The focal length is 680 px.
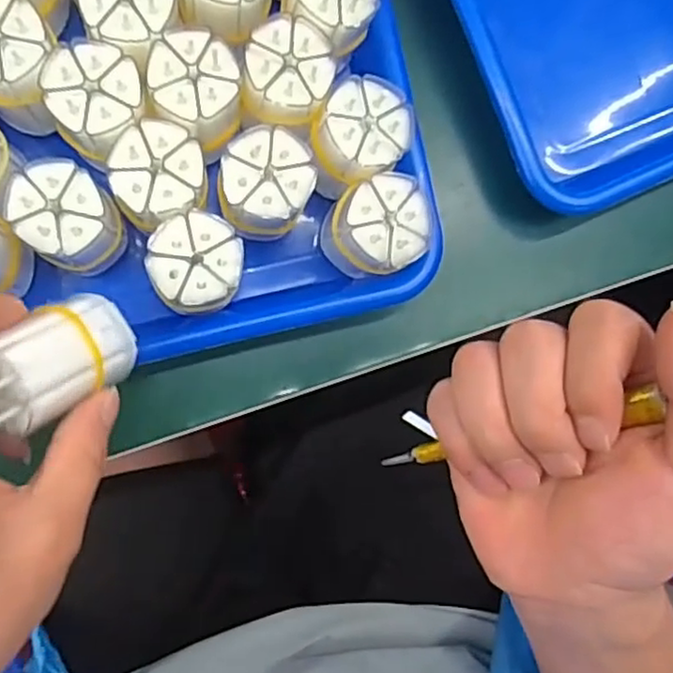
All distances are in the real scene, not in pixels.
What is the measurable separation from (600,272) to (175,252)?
23.6 centimetres

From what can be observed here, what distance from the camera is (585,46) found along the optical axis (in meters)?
0.41

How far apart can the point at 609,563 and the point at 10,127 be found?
0.31 meters

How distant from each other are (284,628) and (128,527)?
14.1 centimetres

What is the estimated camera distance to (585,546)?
229 mm

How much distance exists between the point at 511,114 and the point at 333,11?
0.340ft

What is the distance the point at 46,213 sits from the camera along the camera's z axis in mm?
269

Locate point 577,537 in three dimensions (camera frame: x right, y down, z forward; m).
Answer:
(0.082, 0.069, 0.229)

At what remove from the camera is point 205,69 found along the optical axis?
28.3 cm

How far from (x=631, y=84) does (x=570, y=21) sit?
52mm

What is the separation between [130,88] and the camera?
278mm

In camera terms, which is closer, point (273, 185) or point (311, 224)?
point (273, 185)

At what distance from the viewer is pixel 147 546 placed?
1.668 ft

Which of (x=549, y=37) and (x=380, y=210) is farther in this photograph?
(x=549, y=37)

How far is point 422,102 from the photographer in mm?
389

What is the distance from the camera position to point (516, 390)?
0.762 ft

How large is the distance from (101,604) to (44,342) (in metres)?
0.31

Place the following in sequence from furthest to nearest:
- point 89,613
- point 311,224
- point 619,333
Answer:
1. point 89,613
2. point 311,224
3. point 619,333

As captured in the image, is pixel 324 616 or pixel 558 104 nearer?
pixel 558 104

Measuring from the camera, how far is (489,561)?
25.9cm

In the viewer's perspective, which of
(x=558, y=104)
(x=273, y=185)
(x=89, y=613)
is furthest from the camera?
(x=89, y=613)

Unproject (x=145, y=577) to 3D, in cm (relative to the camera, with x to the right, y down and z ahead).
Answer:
(-14.7, 18.5, 50.1)

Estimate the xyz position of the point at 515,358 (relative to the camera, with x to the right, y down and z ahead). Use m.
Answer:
(0.061, 0.008, 0.233)
